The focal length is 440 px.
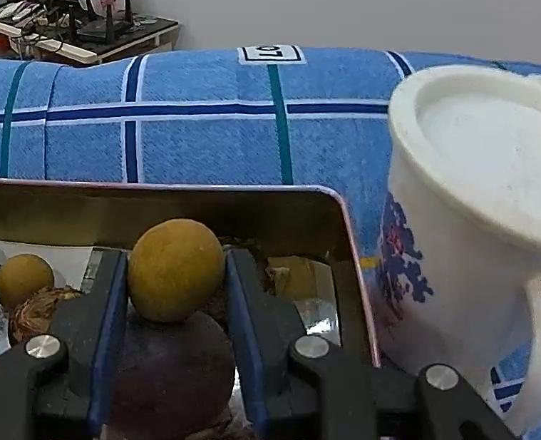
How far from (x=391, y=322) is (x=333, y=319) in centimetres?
2.9

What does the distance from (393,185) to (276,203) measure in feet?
0.188

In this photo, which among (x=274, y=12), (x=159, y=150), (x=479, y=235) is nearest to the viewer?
(x=479, y=235)

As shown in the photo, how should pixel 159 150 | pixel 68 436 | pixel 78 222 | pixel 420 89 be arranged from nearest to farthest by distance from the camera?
pixel 68 436 < pixel 420 89 < pixel 78 222 < pixel 159 150

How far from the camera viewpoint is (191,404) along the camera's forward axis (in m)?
0.120

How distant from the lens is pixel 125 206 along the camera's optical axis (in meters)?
0.182

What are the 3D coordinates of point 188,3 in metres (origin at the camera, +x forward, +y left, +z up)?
(1.344, 0.260, 0.733)

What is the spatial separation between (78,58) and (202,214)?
1.252 m

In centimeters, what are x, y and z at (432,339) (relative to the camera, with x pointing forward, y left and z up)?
(14.6, -5.9, -4.3)

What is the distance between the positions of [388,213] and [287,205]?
0.156 ft

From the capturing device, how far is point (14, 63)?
0.231 meters

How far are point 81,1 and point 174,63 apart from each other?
1.453 m

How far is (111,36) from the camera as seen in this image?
123.7 centimetres

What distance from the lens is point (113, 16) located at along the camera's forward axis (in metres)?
1.306

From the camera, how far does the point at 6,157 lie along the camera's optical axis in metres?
0.209

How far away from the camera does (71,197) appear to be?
177 millimetres

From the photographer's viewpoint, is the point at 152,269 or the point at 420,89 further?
the point at 420,89

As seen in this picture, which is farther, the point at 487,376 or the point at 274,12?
the point at 274,12

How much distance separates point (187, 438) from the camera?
121 millimetres

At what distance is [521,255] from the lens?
103 millimetres

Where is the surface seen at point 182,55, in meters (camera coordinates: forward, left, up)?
(0.236, 0.049, 0.094)

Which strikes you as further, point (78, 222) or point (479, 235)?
point (78, 222)

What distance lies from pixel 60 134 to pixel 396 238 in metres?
0.177
